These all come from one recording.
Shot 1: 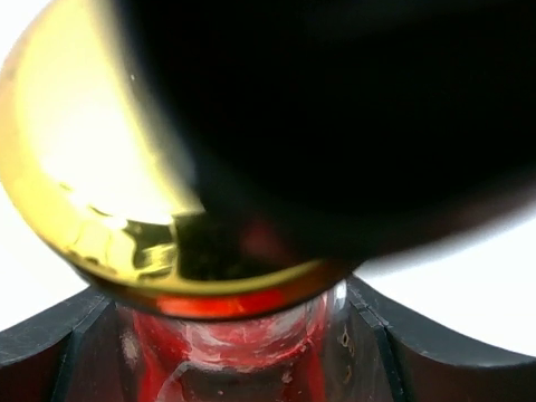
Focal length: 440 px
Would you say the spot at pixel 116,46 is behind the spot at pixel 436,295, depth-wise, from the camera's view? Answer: no
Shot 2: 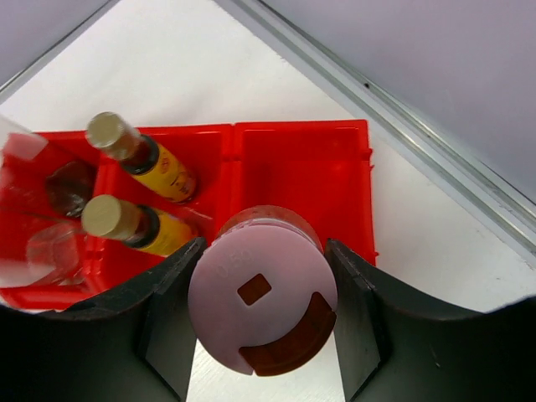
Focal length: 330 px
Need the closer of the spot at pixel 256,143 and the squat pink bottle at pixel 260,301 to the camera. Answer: squat pink bottle at pixel 260,301
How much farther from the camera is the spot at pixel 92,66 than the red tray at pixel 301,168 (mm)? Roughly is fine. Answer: 83
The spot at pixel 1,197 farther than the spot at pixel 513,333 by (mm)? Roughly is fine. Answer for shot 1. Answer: 52
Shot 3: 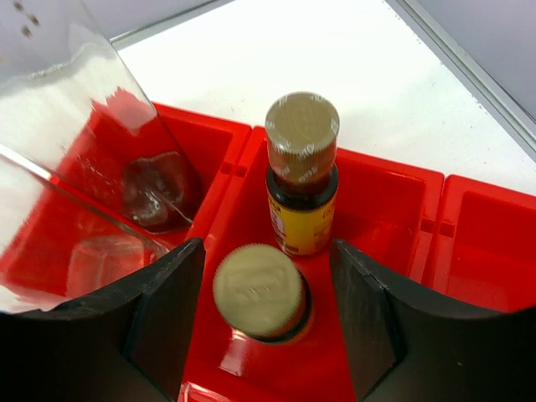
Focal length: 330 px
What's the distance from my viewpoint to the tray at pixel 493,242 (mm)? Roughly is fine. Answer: 218
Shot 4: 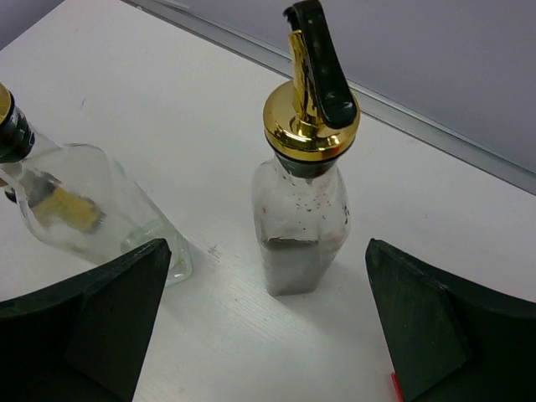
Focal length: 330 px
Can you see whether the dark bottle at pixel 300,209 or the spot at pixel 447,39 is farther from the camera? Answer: spot at pixel 447,39
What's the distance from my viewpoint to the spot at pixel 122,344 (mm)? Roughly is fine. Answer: 104
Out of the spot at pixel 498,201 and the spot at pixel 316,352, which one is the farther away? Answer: spot at pixel 498,201
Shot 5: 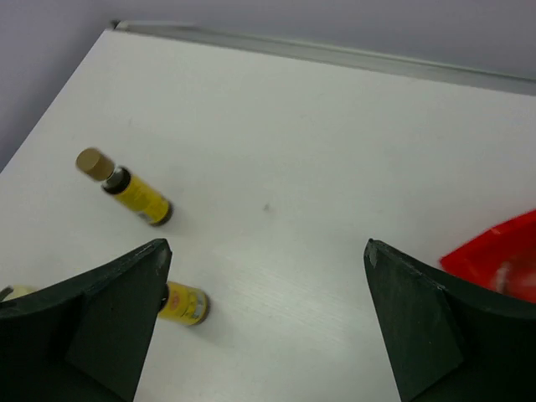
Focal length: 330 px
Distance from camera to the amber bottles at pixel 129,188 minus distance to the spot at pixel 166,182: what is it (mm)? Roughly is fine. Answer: -109
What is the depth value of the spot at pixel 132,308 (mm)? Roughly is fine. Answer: 110
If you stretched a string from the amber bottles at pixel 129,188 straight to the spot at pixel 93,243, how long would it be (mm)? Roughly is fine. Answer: 151
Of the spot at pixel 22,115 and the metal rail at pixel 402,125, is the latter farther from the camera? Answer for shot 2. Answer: no
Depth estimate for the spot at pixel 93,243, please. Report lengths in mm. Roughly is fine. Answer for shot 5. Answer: 468
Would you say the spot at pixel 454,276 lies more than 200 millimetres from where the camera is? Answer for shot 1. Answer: yes
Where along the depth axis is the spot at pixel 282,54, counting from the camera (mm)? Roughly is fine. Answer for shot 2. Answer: 406
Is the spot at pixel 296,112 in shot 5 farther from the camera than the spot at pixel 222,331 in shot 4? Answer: yes
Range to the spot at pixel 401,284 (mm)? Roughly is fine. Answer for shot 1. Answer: 300
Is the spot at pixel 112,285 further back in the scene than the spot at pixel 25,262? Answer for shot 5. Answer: no
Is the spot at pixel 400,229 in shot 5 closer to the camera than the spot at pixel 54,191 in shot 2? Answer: no
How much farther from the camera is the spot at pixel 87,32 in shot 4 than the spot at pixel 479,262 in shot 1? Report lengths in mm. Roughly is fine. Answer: 206
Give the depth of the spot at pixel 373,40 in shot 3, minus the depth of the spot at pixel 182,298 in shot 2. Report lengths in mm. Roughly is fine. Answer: 218
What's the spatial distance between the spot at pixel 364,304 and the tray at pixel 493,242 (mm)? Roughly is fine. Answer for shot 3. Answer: 172
